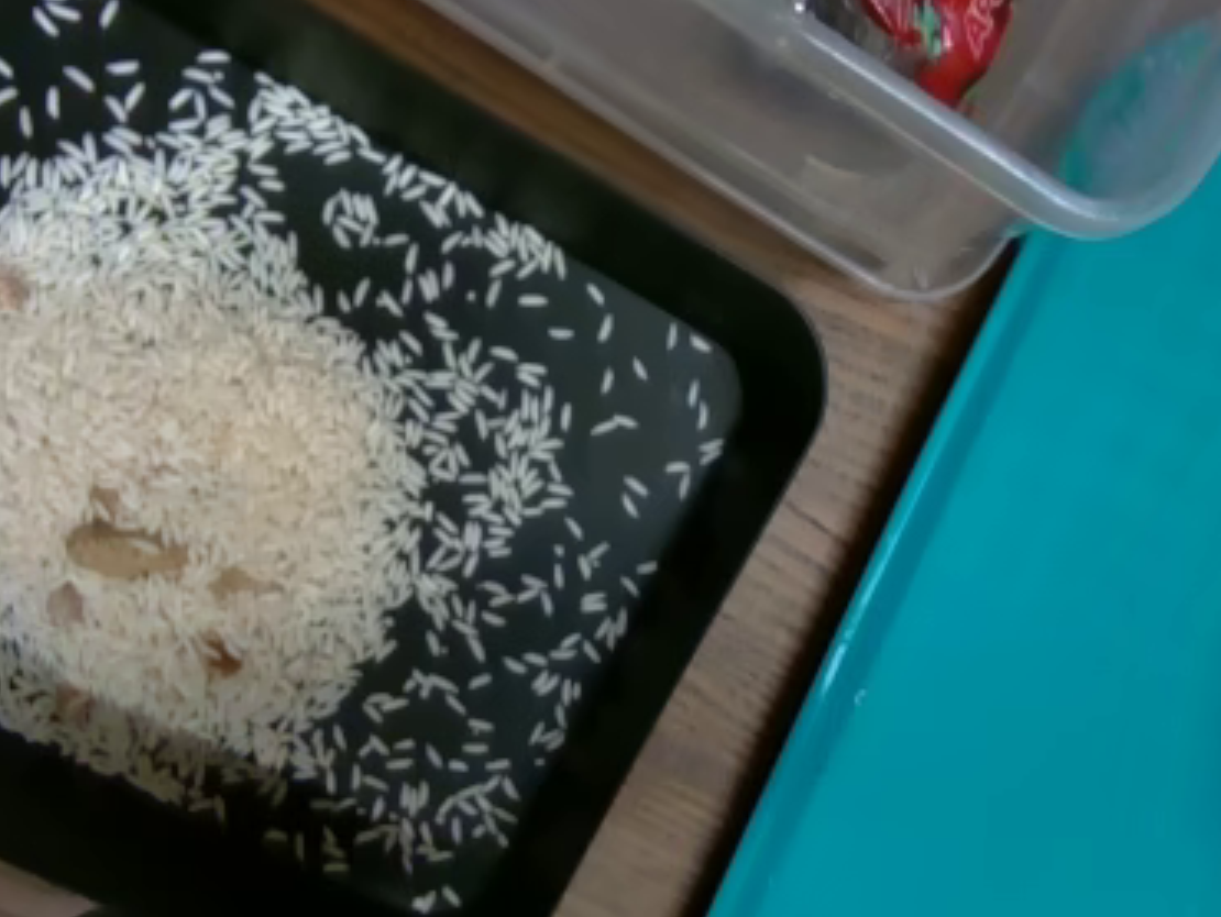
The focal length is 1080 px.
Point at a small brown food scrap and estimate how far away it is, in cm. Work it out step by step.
Location: (117, 552)
Edges: (67, 540), (179, 568)
Span in pixels = sqrt((179 - 67)^2 + (568 - 540)^2) = 115 px
Actual span: about 2.6 cm
Depth = focal length * actual span / span in pixels = 1080 * 2.6 / 115 = 24.4 cm
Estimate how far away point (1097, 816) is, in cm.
29.9
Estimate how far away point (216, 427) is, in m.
0.252
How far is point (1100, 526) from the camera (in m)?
0.288
